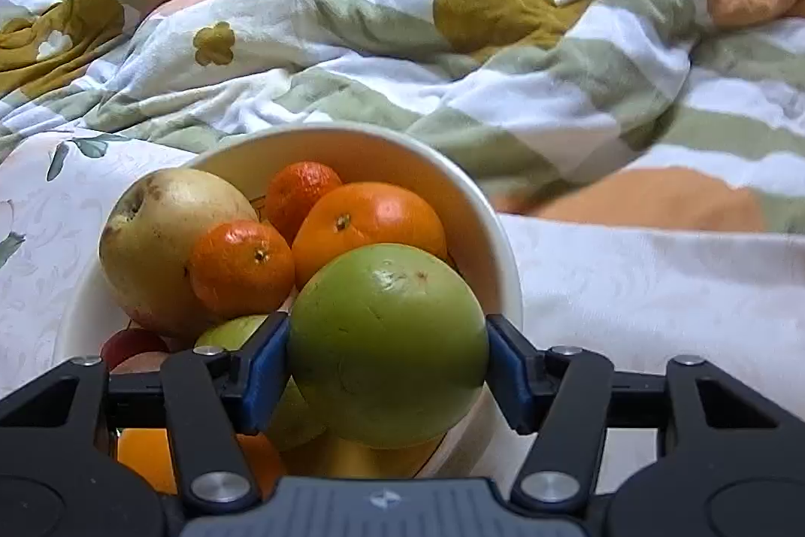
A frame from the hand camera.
<question>I'm about to grab the large round green fruit. How wide is it?
A. 4 centimeters
B. 2 centimeters</question>
<answer>A.</answer>
<question>Compare the depth of the cream ceramic bowl and the large round green fruit; which is closer to the camera?
A. the large round green fruit
B. the cream ceramic bowl</question>
<answer>A.</answer>
<question>In three-dimensional space, how far apart are the large round green fruit at (386, 341) and the cream ceramic bowl at (492, 222)?
A. 10 centimeters
B. 6 centimeters</question>
<answer>A.</answer>
